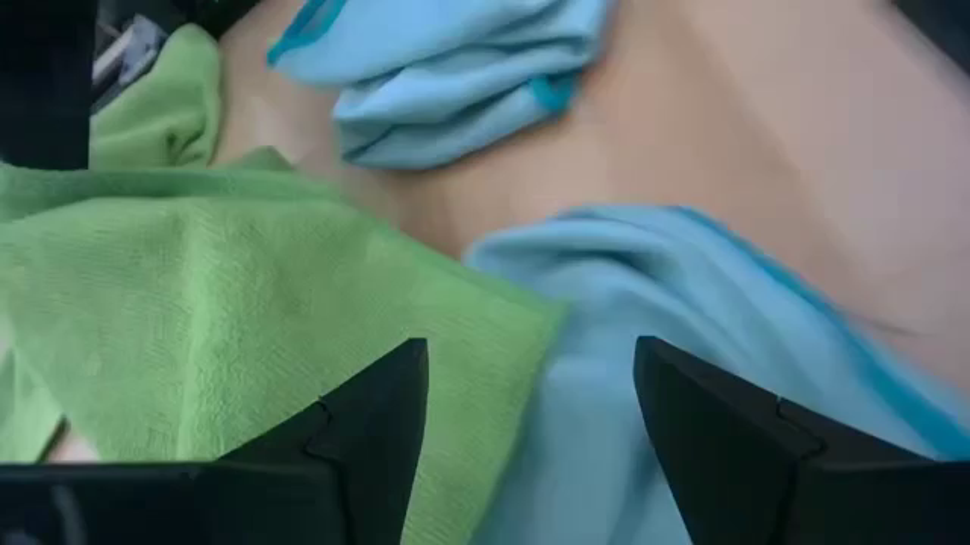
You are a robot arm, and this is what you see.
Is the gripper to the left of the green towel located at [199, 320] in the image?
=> No
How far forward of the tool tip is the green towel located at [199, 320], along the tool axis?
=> 3 centimetres
